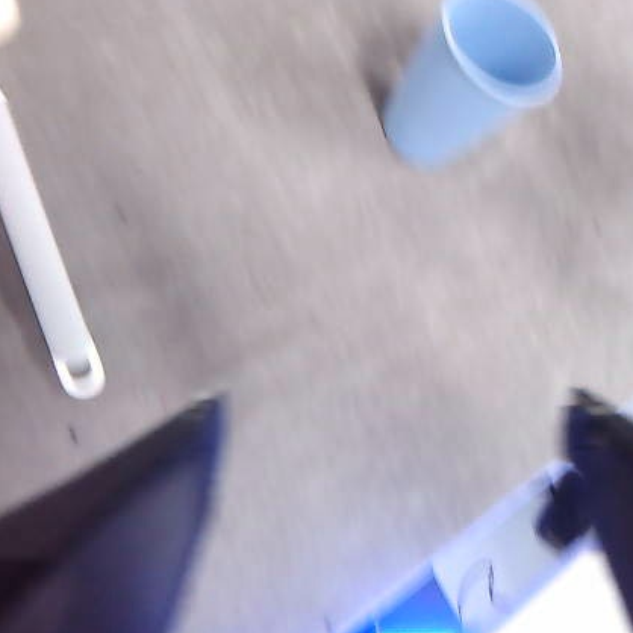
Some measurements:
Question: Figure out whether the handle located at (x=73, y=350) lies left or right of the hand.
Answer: Left.

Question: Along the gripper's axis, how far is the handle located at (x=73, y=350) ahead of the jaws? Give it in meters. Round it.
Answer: About 0.19 meters.

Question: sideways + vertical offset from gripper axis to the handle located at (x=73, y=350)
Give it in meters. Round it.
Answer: Left: 0.16 meters, down: 0.08 meters.

